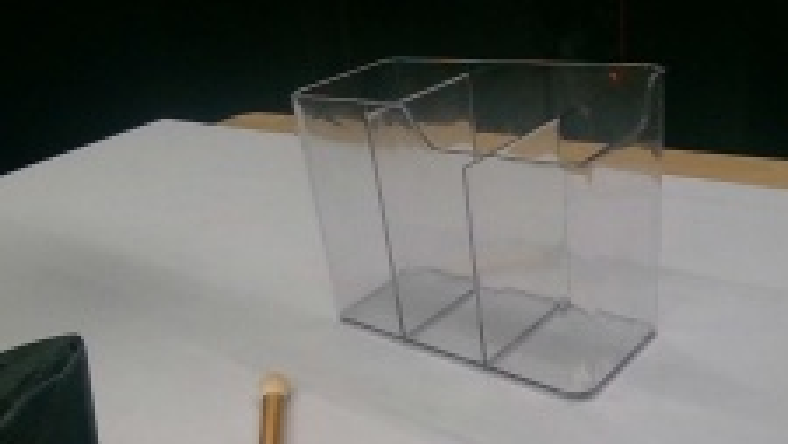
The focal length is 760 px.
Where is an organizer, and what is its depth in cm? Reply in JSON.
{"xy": [499, 222], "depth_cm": 25.1}
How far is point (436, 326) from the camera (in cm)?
29.9
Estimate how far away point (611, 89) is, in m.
0.26
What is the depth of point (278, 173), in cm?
55.0
